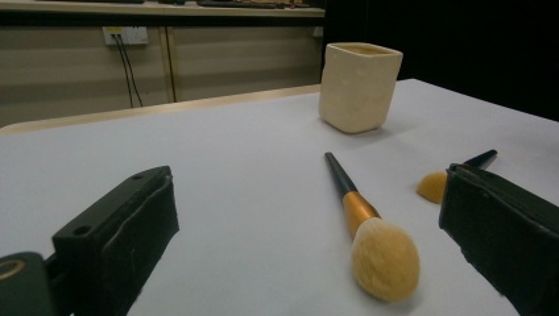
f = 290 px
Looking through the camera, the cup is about 34.6 centimetres away.
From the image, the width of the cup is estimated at 9.4 centimetres.
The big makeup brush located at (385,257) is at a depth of 17.3 centimetres.
